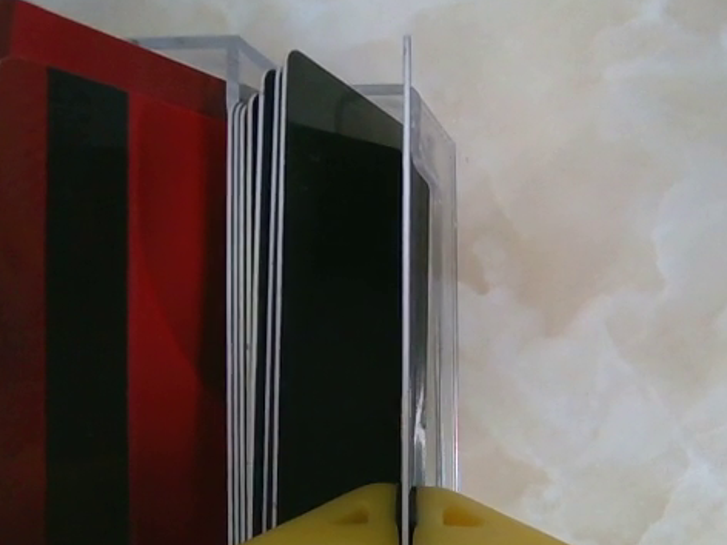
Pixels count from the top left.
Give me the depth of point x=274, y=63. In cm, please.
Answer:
I'd estimate 14.6 centimetres.
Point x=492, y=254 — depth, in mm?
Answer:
Roughly 134 millimetres.
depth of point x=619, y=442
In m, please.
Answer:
0.126 metres.
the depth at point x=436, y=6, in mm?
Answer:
The camera is 140 millimetres from point x=436, y=6.
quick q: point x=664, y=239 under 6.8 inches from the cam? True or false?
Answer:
true
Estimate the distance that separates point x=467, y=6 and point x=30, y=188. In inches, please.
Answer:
My estimate is 4.0 inches.
